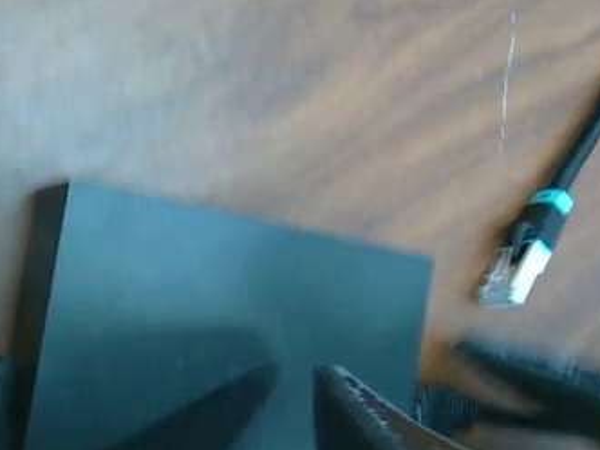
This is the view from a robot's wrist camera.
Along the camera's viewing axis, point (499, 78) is 240 mm out.
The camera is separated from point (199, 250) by 152 mm.
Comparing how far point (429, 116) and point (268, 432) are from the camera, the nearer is point (268, 432).
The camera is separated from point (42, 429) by 132 mm.
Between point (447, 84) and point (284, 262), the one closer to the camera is point (284, 262).
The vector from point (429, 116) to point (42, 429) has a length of 147 mm.
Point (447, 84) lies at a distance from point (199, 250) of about 111 mm.
